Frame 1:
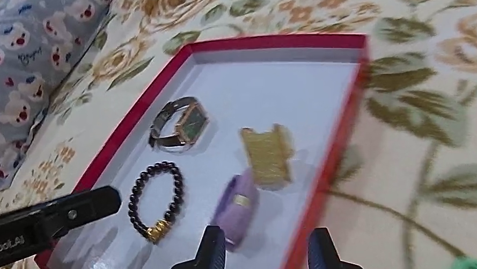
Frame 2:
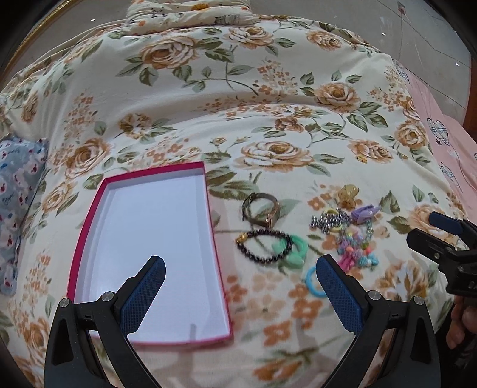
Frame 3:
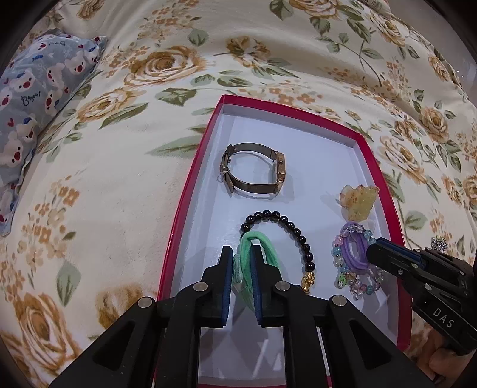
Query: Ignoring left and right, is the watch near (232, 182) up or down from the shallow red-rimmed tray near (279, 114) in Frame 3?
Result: down
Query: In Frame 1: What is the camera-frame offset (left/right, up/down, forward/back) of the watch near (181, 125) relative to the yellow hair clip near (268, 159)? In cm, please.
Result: left: 7.4 cm, then up: 2.7 cm, then forward: 5.5 cm
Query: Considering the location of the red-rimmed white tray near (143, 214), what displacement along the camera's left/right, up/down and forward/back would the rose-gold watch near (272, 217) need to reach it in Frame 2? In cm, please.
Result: left: 20.7 cm, then up: 0.2 cm, then forward: 0.6 cm
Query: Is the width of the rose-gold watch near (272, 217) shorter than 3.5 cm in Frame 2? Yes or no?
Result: no
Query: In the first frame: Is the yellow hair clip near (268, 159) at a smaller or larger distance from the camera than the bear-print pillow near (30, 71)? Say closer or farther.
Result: closer
